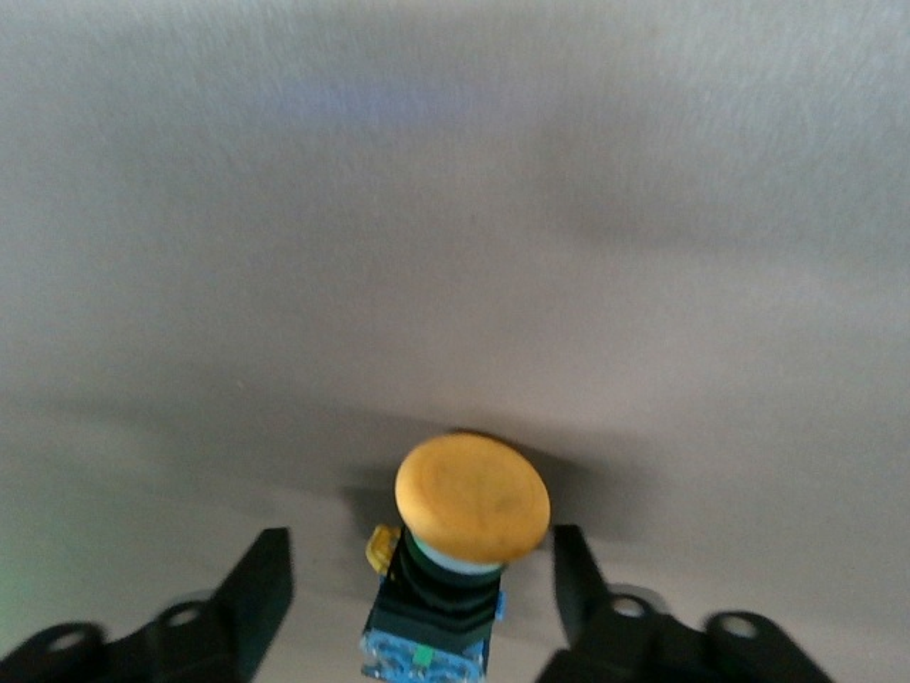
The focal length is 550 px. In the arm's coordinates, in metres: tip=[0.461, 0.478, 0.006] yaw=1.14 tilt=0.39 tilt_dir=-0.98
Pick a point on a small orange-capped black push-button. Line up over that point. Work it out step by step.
Small orange-capped black push-button: at (458, 552)
Where the gripper would land: (422, 544)
Offset right in the image ≈ 0.016 m
Offset up in the image ≈ 0.023 m
Image right, in the arm's axes = (cos(yaw), sin(yaw)) = (cos(1.14), sin(1.14)) = (0.418, 0.909)
Image up, in the arm's axes = (-sin(yaw), cos(yaw)) = (-0.909, 0.418)
Move = offset right · image right + offset up · image up = 0.016 · (0.418, 0.909) + 0.023 · (-0.909, 0.418) = (-0.014, 0.024) m
New position = tip + move = (0.461, 0.478) + (-0.014, 0.024) = (0.447, 0.502) m
Length of the move = √((-0.014)² + 0.024²) = 0.028 m
Already lined up (within 0.02 m)? 0.028 ≥ 0.02, so no
